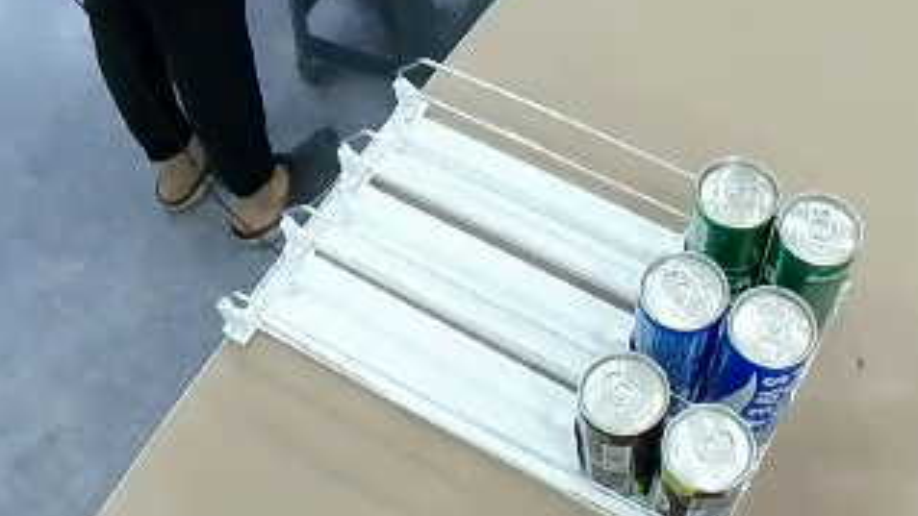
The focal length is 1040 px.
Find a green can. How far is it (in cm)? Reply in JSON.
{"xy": [734, 194], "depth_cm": 61.2}
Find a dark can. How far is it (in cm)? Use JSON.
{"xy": [682, 298], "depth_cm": 58.3}
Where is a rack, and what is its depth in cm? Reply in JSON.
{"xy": [466, 269], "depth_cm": 74.9}
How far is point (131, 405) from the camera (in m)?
1.690
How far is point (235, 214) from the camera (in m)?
1.734
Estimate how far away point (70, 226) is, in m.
1.848
